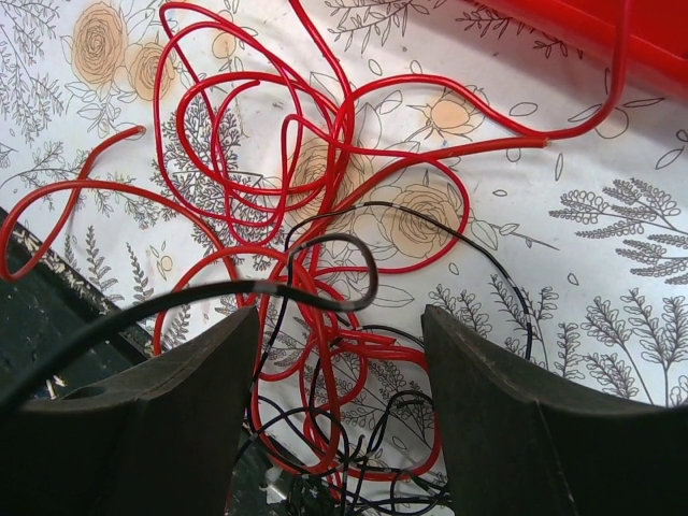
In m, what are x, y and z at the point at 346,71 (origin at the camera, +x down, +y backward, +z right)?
(-0.072, -0.158, 0.001)

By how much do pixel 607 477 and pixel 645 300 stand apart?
0.096 meters

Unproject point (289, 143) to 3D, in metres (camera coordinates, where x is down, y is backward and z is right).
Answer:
(-0.048, -0.170, -0.022)

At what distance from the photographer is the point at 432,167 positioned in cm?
14.8

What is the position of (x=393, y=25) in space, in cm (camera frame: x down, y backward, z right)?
(-8.5, -15.0, 1.8)

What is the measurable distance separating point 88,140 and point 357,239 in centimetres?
15.9

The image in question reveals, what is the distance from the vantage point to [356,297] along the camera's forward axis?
0.164 m

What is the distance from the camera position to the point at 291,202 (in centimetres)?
17.1

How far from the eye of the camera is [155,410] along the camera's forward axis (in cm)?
6.9

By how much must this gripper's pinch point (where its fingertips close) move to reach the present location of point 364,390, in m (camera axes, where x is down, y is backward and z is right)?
(0.031, -0.017, 0.009)

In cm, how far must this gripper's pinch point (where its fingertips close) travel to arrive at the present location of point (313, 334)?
2.5

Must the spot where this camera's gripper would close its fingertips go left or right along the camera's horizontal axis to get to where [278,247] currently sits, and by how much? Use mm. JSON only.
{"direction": "left", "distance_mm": 26}

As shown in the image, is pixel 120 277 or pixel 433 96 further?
pixel 120 277

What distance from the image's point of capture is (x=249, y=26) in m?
0.173

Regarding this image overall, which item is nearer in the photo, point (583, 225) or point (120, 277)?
point (583, 225)

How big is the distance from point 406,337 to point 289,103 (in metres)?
0.103

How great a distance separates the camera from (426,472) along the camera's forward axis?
0.519 ft

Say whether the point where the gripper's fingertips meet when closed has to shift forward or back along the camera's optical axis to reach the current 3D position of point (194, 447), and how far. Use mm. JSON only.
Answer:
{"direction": "back", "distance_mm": 63}

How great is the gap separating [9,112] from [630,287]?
1.045 ft

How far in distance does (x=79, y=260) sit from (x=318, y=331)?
0.498ft

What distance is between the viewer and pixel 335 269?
16.6cm

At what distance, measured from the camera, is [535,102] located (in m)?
0.134

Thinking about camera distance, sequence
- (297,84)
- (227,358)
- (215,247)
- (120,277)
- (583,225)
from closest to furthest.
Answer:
(227,358)
(583,225)
(297,84)
(215,247)
(120,277)

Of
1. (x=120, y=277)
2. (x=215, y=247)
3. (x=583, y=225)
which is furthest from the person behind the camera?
(x=120, y=277)

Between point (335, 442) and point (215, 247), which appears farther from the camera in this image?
point (215, 247)

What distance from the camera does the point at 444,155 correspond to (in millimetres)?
145

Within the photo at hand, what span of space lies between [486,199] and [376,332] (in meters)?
0.063
